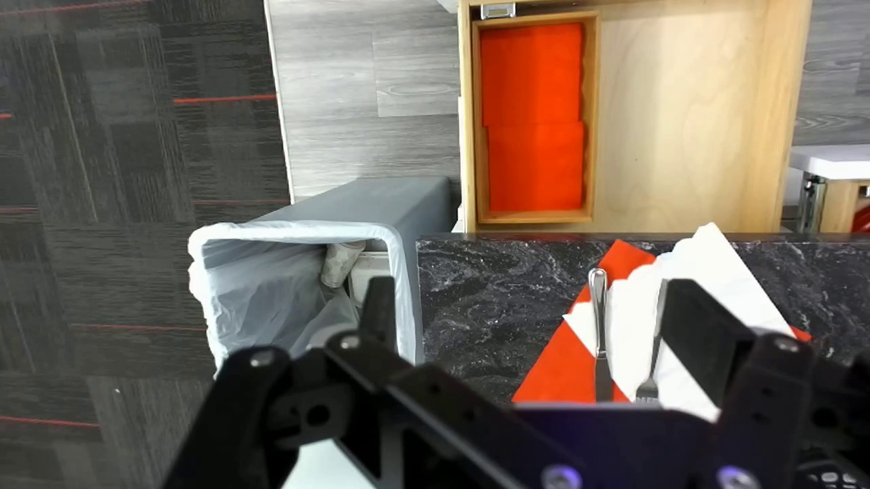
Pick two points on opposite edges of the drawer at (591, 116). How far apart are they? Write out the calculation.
Real size ≈ 38.1 cm
Opposite edges: (460, 116), (794, 116)
Size in the image = 794 - 460 = 334 px
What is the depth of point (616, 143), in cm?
68.1
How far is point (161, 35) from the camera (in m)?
1.470
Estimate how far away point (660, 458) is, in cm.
8.4
